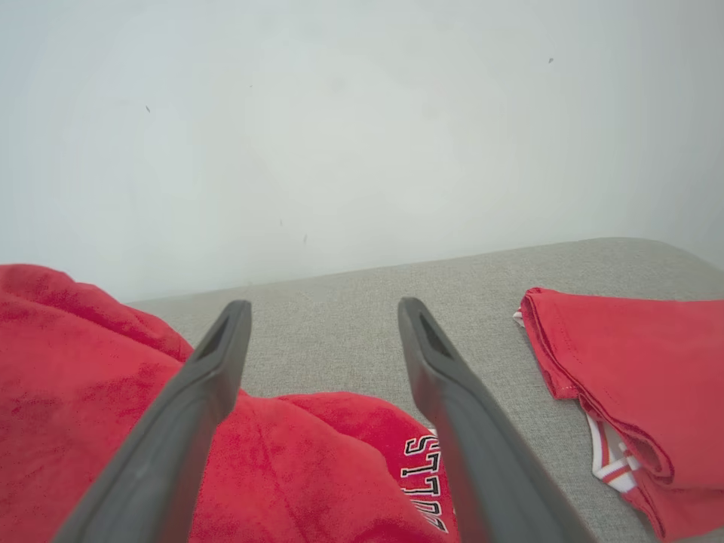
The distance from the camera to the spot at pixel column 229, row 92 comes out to 52.7 cm.
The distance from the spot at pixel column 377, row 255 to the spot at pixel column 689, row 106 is 46.7 cm.
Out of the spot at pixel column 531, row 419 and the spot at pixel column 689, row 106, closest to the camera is the spot at pixel column 531, row 419.
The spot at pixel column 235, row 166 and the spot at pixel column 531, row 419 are 51.7 cm apart.
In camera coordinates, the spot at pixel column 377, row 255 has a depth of 62.4 cm.
